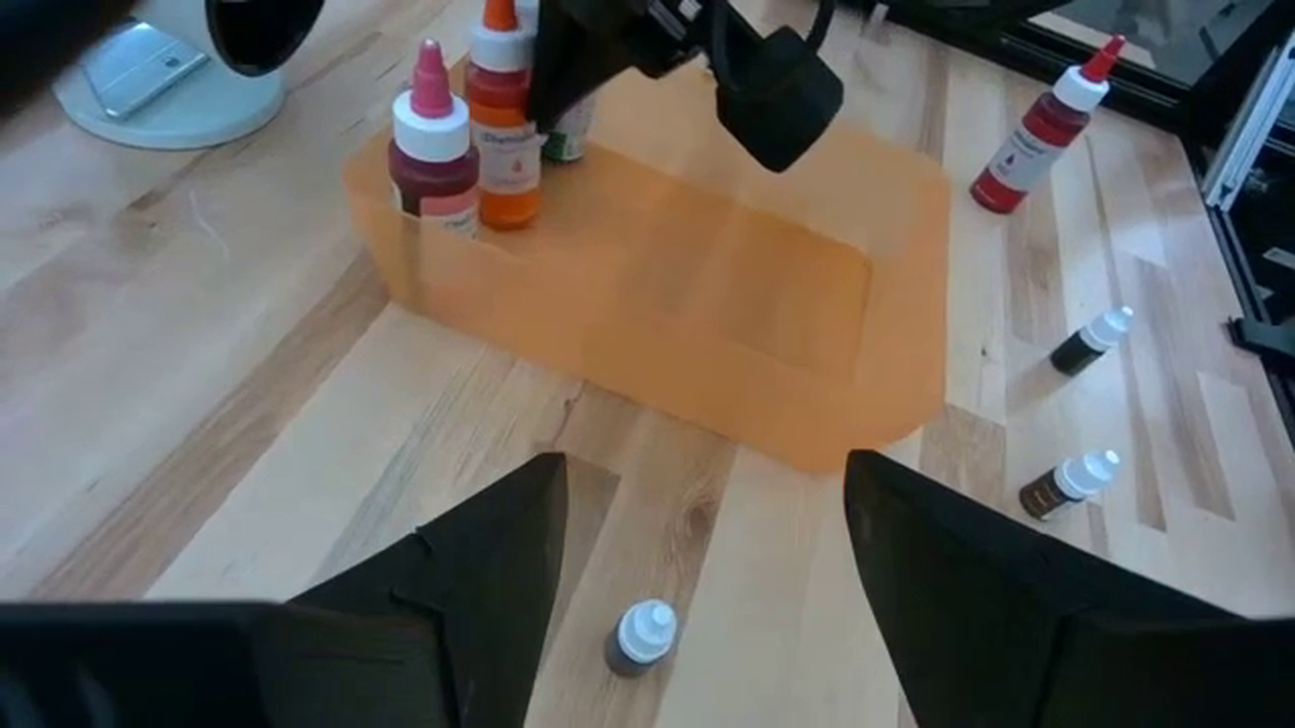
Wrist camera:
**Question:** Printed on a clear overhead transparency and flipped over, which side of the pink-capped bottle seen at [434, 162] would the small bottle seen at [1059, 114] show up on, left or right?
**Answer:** left

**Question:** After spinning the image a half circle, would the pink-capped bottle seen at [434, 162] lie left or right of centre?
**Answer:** right

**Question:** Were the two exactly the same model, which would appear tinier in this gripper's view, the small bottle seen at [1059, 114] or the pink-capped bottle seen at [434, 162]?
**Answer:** the small bottle

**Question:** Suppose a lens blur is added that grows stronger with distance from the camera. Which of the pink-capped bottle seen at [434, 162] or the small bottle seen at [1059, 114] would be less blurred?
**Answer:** the pink-capped bottle

